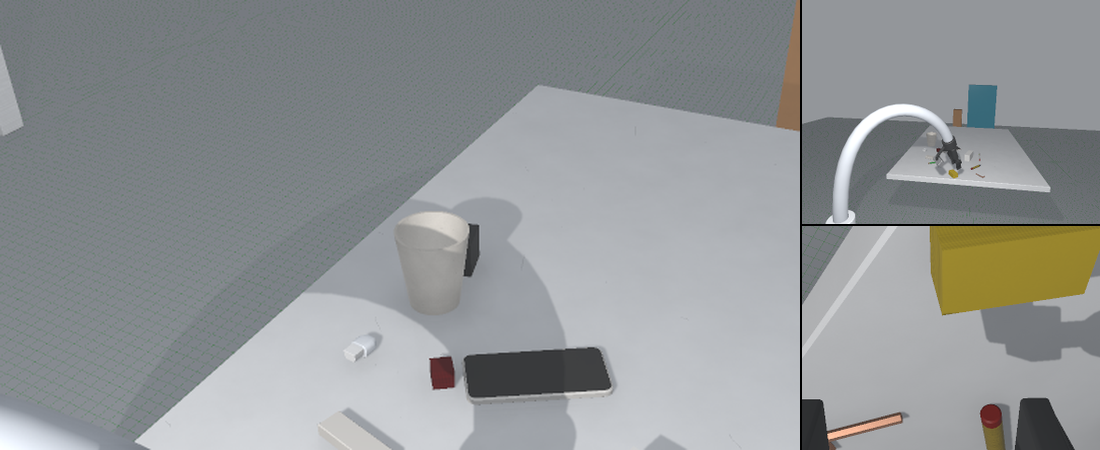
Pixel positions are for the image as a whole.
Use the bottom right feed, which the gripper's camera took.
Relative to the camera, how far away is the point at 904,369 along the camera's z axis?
0.693ft

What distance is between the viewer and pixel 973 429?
0.277 m

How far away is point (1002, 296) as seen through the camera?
0.151 m

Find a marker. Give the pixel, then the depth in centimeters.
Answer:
[993, 434], 26.0 centimeters

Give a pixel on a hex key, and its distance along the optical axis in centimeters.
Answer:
(863, 428), 23.9 centimeters

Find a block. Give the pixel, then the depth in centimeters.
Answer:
(1013, 249), 13.5 centimeters

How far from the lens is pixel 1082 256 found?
0.474ft
